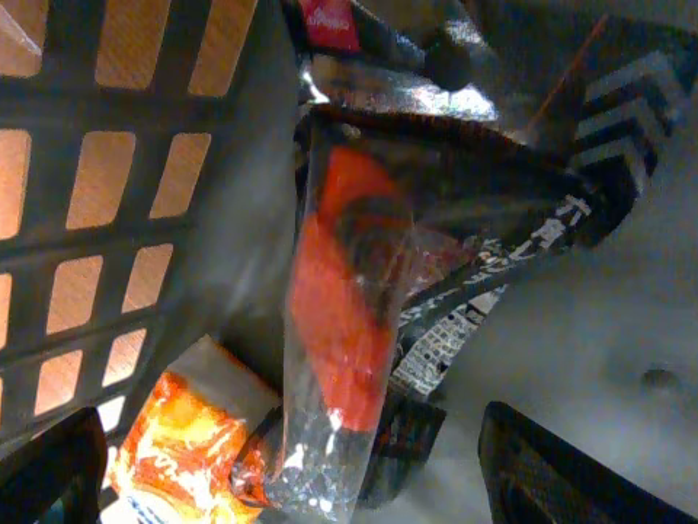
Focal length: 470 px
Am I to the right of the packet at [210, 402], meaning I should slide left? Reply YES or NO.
YES

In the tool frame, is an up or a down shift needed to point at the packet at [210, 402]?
Move the gripper down.

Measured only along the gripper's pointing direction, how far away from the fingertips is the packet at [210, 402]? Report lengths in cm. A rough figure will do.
About 4cm, forward only.

